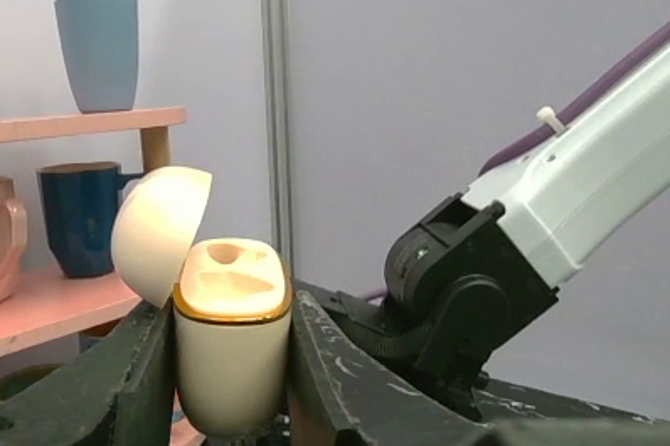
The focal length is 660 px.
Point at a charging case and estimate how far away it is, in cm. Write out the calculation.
Location: (233, 355)
Opposite edges: (155, 170), (272, 419)
Span in the image = √((272 - 155)² + (419 - 170)²) = 275 px
Actual span ≈ 5.3 cm
Distance = focal length × actual span / span in the image = 660 × 5.3 / 275 = 12.7 cm
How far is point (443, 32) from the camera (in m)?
0.868
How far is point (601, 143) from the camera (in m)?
0.315
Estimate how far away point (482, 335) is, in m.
0.314
